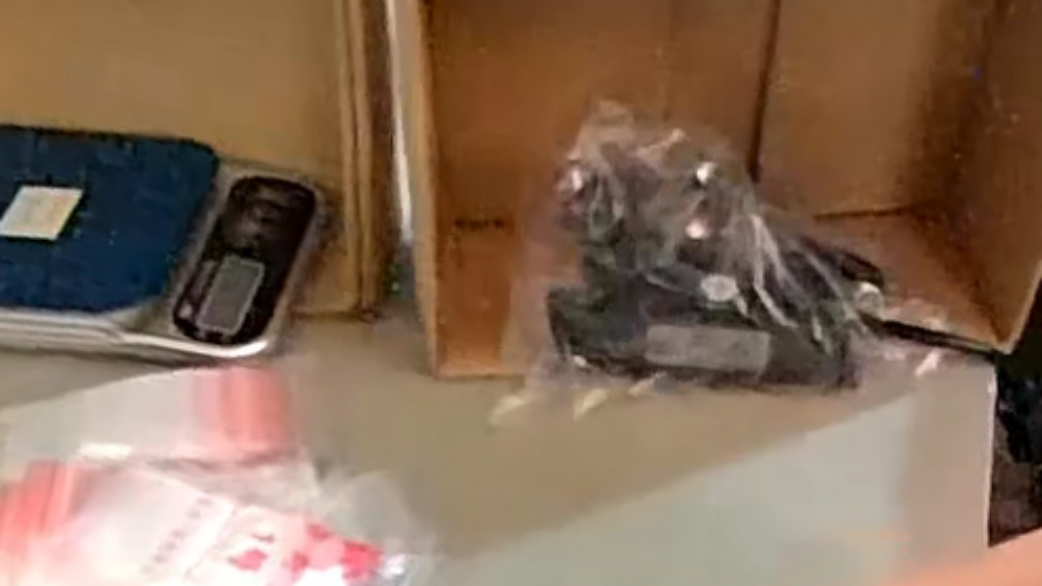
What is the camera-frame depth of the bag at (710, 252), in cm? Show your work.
Edges: (508, 327), (950, 327)
Real span across the line of sight: about 21.8 cm
Apparent span = 950 - 508 = 442 px
Focal length: about 1330 px
Depth = focal length * real span / apparent span = 1330 * 21.8 / 442 = 65.6 cm
